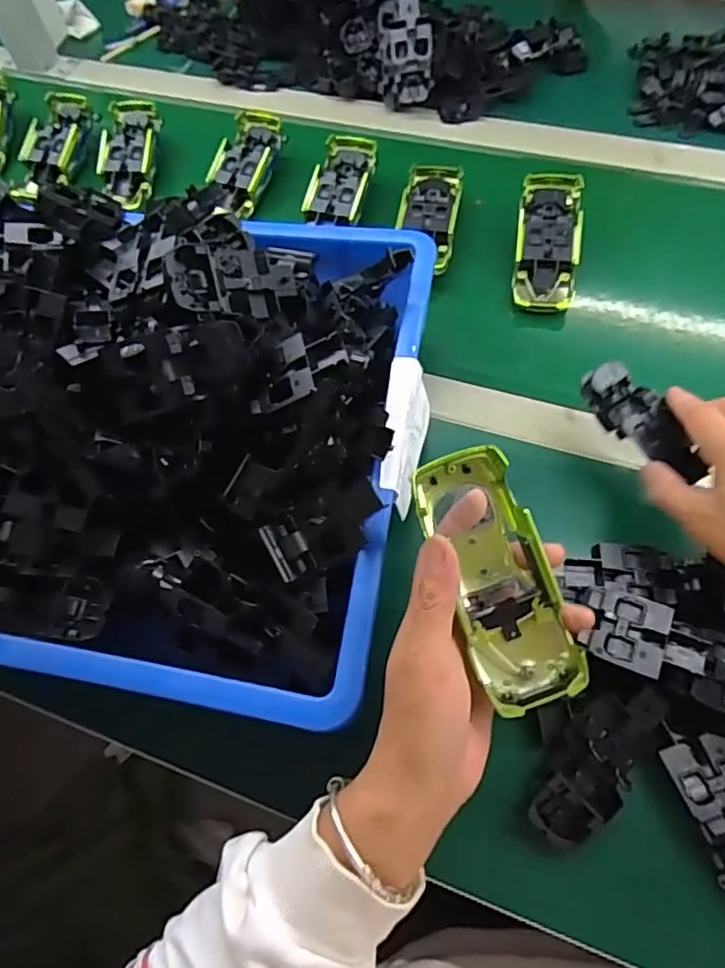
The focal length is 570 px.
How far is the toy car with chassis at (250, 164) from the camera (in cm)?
60.2
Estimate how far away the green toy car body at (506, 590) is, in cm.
30.5
